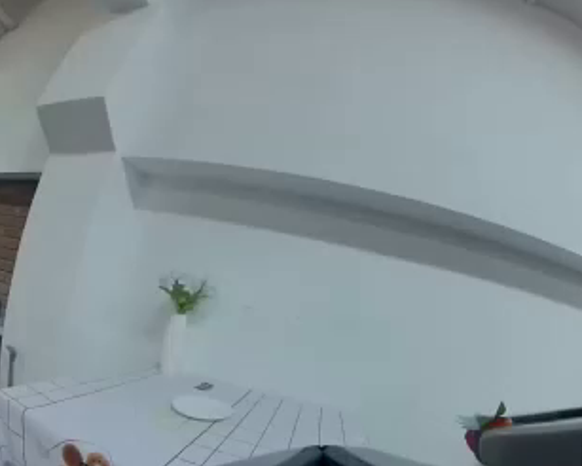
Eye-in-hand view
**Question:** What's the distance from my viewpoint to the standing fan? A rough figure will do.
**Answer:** No standing fan in view, so I can't say.

**Question:** Give a pixel on a green plant, and its distance along the optical axis in inches.
**Answer:** (182,296), 35 inches

**Question:** How far back from the lens is point (573,262)? A rough figure will do.
**Answer:** 33 inches.

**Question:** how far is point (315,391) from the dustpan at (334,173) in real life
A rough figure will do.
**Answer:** I can't see the dustpan here.

**Question:** Now find how far the white plate at (201,406) is from point (251,444). A rough figure will do.
**Answer:** 8 inches.

